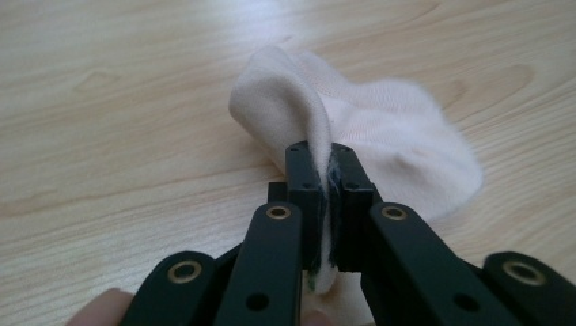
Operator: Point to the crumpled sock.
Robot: (x=379, y=129)
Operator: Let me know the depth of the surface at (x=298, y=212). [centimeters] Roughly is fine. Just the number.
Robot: 7
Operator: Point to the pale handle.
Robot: Not visible.
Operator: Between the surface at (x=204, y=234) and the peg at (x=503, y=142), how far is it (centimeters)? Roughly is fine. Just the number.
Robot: No peg in view.
